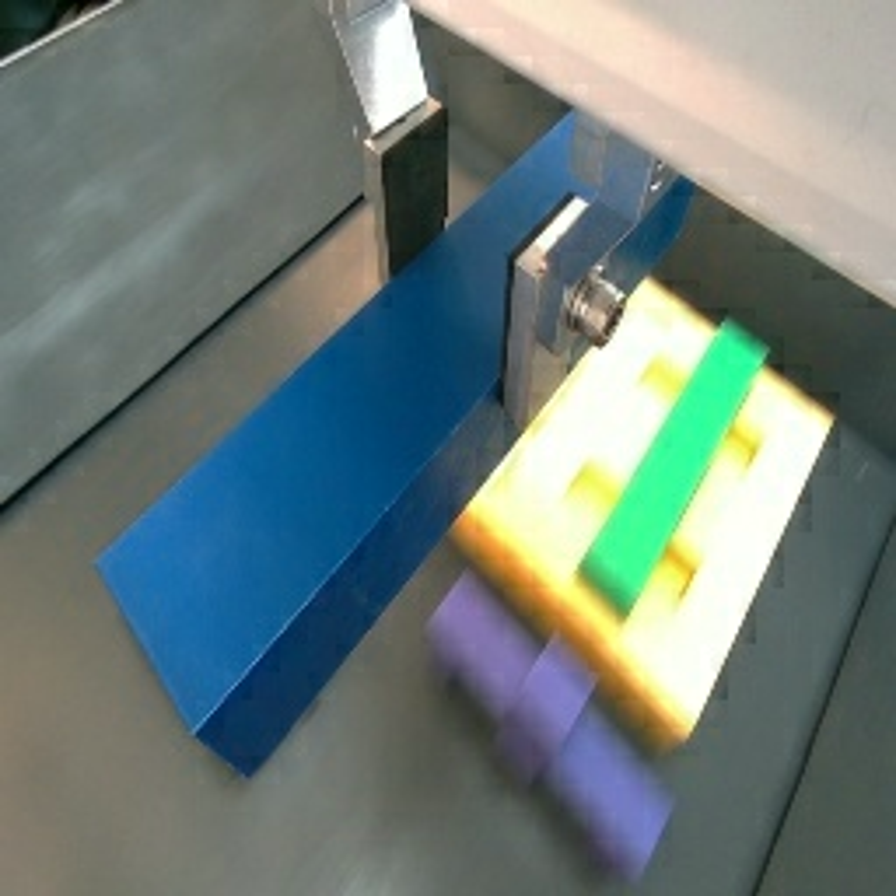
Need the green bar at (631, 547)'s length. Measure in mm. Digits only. 203
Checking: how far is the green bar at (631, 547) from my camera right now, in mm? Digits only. 346
